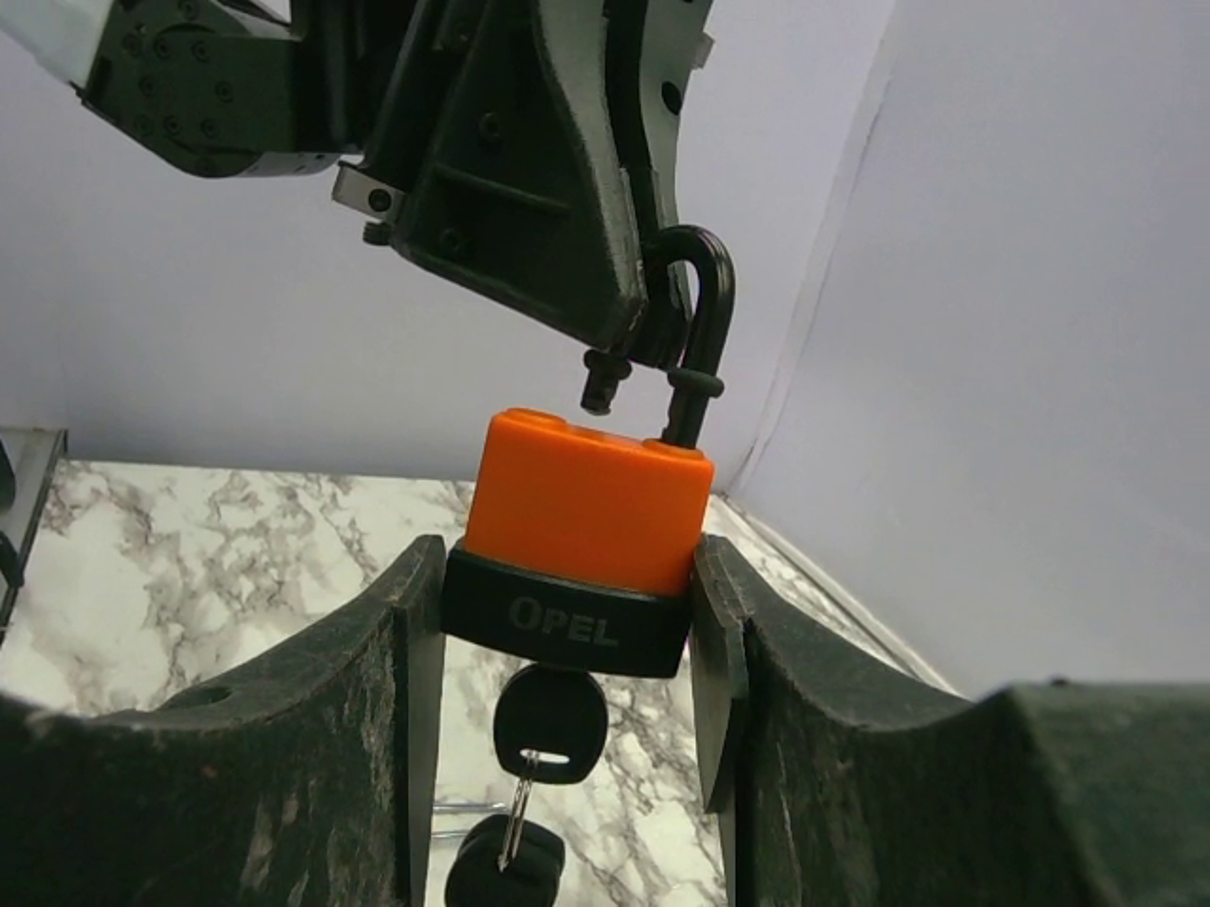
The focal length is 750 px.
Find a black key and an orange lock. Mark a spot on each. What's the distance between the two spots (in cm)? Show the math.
Black key: pixel (553, 713), depth: about 13.9 cm
Orange lock: pixel (587, 505), depth: about 13.0 cm
Difference across the image: about 4.0 cm
Depth difference = 13.9 - 13.0 = 0.9 cm
Straight-line distance = sqrt(difference across the image^2 + depth difference^2) = sqrt(4.0^2 + 0.9^2) = 4.1 cm
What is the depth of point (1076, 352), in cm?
63.6
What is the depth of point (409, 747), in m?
0.097
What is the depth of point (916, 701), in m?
0.068
